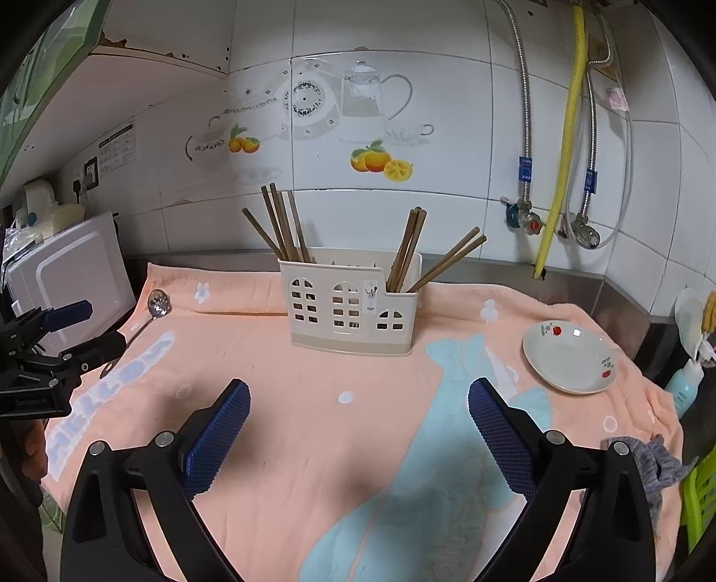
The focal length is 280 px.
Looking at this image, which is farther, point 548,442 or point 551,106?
point 551,106

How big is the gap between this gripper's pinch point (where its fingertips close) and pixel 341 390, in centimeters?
23.5

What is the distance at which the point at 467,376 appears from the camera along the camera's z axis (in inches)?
14.39

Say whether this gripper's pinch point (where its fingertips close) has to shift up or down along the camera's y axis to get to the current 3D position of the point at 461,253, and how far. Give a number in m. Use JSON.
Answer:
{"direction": "up", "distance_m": 0.093}

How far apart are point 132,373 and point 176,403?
0.460 ft

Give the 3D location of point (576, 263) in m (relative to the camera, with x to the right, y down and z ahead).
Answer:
(0.441, -0.084, 0.421)

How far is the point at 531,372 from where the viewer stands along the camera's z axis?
0.357 meters

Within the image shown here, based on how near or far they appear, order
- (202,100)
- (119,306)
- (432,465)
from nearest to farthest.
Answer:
(432,465) < (202,100) < (119,306)

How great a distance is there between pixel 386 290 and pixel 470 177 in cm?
24.0

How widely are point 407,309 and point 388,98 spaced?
0.330 m

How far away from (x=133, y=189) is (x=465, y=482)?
81.9 cm

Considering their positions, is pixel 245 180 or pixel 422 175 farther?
pixel 245 180

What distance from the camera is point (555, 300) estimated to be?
1.433 feet

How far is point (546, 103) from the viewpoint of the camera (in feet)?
0.943

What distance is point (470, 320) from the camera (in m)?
0.470

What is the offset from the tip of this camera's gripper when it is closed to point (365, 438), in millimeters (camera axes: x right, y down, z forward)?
(9, 114, 156)

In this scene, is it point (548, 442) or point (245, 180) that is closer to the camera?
point (548, 442)

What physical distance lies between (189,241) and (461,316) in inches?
22.50

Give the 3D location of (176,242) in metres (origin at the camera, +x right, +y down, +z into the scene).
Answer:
(-0.401, -0.139, 0.509)

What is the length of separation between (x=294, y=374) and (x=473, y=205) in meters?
0.388

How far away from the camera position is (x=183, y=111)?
1.182 feet

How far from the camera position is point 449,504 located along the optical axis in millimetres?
206

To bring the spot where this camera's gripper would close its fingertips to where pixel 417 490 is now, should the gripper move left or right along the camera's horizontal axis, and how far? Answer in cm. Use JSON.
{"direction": "right", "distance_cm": 5.9}

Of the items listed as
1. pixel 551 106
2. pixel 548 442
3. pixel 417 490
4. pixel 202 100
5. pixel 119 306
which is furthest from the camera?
pixel 119 306

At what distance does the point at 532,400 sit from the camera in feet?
1.019

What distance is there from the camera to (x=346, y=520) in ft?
0.650

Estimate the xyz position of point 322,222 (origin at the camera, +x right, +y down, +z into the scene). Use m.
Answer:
(-0.059, -0.141, 0.459)
